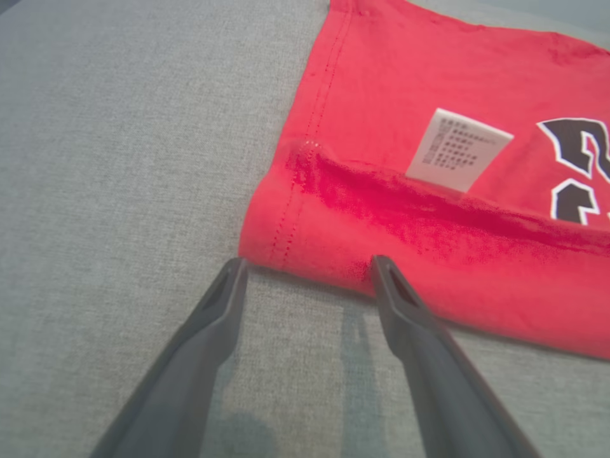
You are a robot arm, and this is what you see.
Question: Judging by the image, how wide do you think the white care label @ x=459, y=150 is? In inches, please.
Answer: 1.1 in

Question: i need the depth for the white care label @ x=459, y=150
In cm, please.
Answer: 11.1 cm

